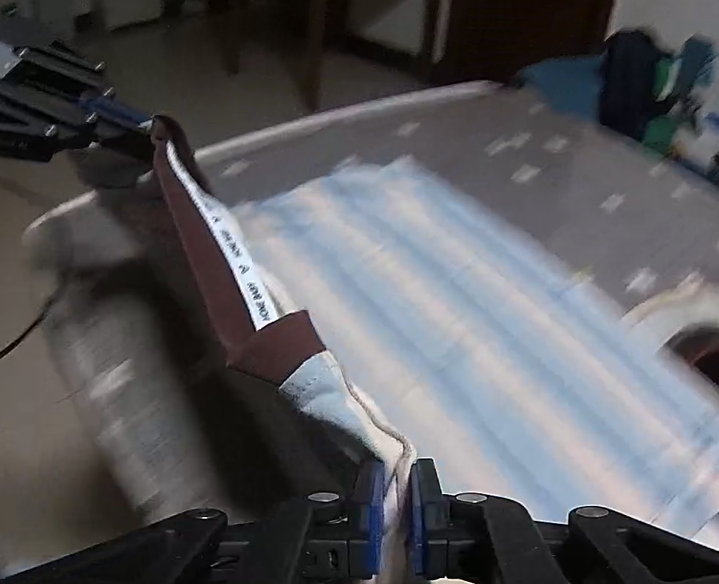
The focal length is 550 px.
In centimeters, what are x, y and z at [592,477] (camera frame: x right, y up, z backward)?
(13.0, -10.3, -27.9)

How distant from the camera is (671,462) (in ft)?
0.951

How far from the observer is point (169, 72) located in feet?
9.166

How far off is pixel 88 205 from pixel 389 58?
8.773ft

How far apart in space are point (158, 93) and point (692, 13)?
2.401 metres

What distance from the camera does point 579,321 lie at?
15.03 inches

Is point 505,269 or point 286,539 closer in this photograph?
point 286,539

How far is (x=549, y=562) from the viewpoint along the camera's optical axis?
69 mm

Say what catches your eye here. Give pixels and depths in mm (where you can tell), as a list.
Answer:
- grey star-print bed (547, 154): 634 mm
- light blue striped cloth (458, 303): 388 mm
- brown garment (242, 333)

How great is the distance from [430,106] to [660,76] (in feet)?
3.068

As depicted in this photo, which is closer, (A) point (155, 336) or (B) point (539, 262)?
(A) point (155, 336)

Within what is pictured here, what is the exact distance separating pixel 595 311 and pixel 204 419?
0.934 ft

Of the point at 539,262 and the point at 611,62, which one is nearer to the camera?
the point at 539,262

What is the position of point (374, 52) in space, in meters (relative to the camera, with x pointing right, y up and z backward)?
(0.066, 1.342, -2.904)

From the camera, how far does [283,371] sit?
16.8 cm

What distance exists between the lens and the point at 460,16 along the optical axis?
2.427 meters

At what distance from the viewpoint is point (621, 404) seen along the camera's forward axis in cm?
32.4

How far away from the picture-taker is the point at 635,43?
1.238 meters
